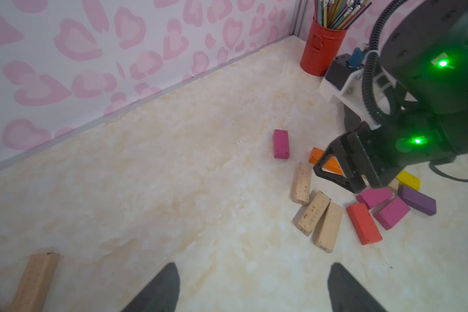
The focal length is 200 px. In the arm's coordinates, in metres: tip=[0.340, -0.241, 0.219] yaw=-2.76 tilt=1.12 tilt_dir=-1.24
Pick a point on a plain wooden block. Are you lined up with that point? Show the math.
Plain wooden block: at (311, 216)
Where the gripper would land, going straight down: (237, 303)
Gap right in the image ≈ 0.115 m
Gap up in the image ≈ 0.110 m
Image right, in the arm's axes = (cos(yaw), sin(yaw)) = (cos(-2.76), sin(-2.76)) = (-0.928, -0.372)
Image up, in the arm's axes = (-sin(yaw), cos(yaw)) = (0.372, -0.928)
Move = gap right · image right + gap up · image up = 0.115 · (-0.928, -0.372) + 0.110 · (0.372, -0.928) = (-0.066, -0.145) m
Target = tip + move = (0.340, -0.241) + (-0.066, -0.145) = (0.274, -0.386) m
Distance to move = √((-0.066)² + (-0.145)²) = 0.159 m
Lined up (within 0.02 m)? 0.159 ≥ 0.02, so no
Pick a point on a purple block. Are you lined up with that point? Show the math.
Purple block: at (416, 200)
Where the gripper would land, going straight down: (237, 303)
Gap right in the image ≈ 0.317 m
Gap up in the image ≈ 0.145 m
Image right, in the arm's axes = (cos(yaw), sin(yaw)) = (cos(-2.76), sin(-2.76)) = (-0.928, -0.372)
Image up, in the arm's axes = (-sin(yaw), cos(yaw)) = (0.372, -0.928)
Move = gap right · image right + gap up · image up = 0.317 · (-0.928, -0.372) + 0.145 · (0.372, -0.928) = (-0.240, -0.252) m
Target = tip + move = (0.340, -0.241) + (-0.240, -0.252) = (0.100, -0.493) m
Distance to move = √((-0.240)² + (-0.252)²) = 0.348 m
Lined up (within 0.02 m)? 0.348 ≥ 0.02, so no
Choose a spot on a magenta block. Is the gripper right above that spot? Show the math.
Magenta block: at (280, 134)
Where the gripper would land, going straight down: (237, 303)
Gap right in the image ≈ 0.075 m
Gap up in the image ≈ 0.270 m
Image right, in the arm's axes = (cos(yaw), sin(yaw)) = (cos(-2.76), sin(-2.76)) = (-0.928, -0.372)
Image up, in the arm's axes = (-sin(yaw), cos(yaw)) = (0.372, -0.928)
Move = gap right · image right + gap up · image up = 0.075 · (-0.928, -0.372) + 0.270 · (0.372, -0.928) = (0.031, -0.278) m
Target = tip + move = (0.340, -0.241) + (0.031, -0.278) = (0.371, -0.519) m
Distance to move = √(0.031² + (-0.278)²) = 0.280 m
Lined up (within 0.02 m)? 0.280 ≥ 0.02, so no
